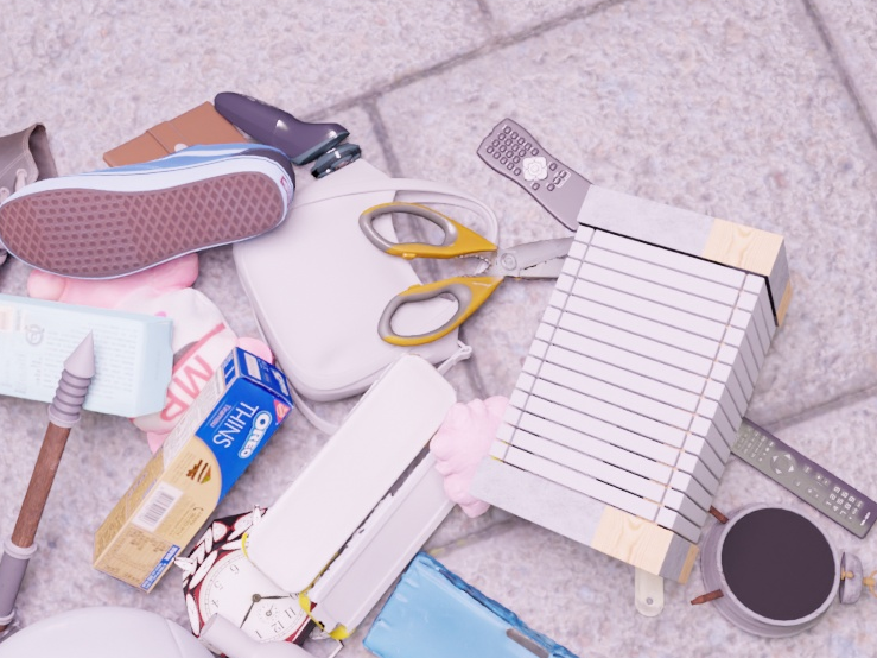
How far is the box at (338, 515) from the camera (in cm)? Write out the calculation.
Edge pixels: (452, 385), (280, 589)
True size across the line of sight ≈ 20.9 cm
Apparent size = sqrt((452 - 280)^2 + (589 - 385)^2) = 267 px
Focal length ≈ 1090 px
Depth = focal length * true size / apparent size = 1090 * 20.9 / 267 = 85.3 cm
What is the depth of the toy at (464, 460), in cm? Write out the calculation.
Edge pixels: (494, 396), (471, 518)
True size across the line of sight ≈ 9.7 cm
Apparent size = sqrt((494 - 471)^2 + (518 - 396)^2) = 124 px
Depth = focal length * true size / apparent size = 1090 * 9.7 / 124 = 85.3 cm
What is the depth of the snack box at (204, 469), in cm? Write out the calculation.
Edge pixels: (272, 364), (111, 576)
True size across the line of sight ≈ 21.4 cm
Apparent size = sqrt((272 - 111)^2 + (576 - 364)^2) = 266 px
Depth = focal length * true size / apparent size = 1090 * 21.4 / 266 = 87.7 cm
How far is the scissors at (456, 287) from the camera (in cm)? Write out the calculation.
Edge pixels: (366, 238), (569, 239)
True size across the line of sight ≈ 16.8 cm
Apparent size = sqrt((569 - 366)^2 + (239 - 238)^2) = 203 px
Depth = focal length * true size / apparent size = 1090 * 16.8 / 203 = 90.2 cm
